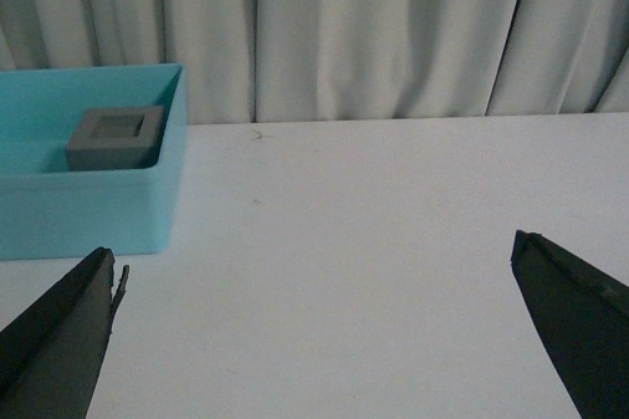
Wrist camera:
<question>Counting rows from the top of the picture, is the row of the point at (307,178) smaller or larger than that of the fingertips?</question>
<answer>The row number is smaller for the point at (307,178).</answer>
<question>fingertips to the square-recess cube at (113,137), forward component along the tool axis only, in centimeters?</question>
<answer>36.4 cm or so.</answer>
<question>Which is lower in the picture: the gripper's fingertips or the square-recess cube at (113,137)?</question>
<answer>The gripper's fingertips are lower in the picture.</answer>
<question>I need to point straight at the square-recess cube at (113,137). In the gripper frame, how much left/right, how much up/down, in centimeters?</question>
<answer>Shift 15.3 cm to the left and 18.2 cm down.</answer>
